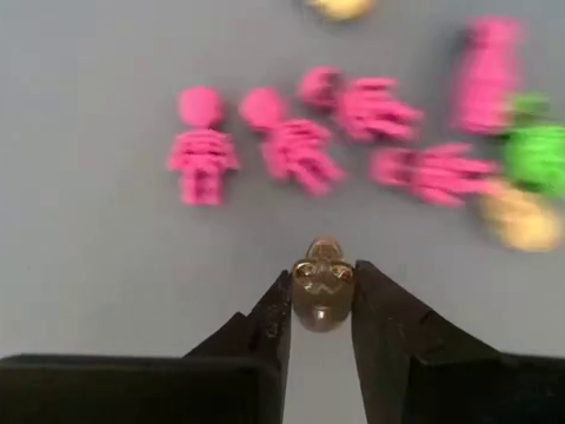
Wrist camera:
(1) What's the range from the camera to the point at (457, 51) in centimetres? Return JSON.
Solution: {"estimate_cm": 12.4}
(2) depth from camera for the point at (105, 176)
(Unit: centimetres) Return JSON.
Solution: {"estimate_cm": 11.8}
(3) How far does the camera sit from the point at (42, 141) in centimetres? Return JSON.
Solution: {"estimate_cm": 11.6}
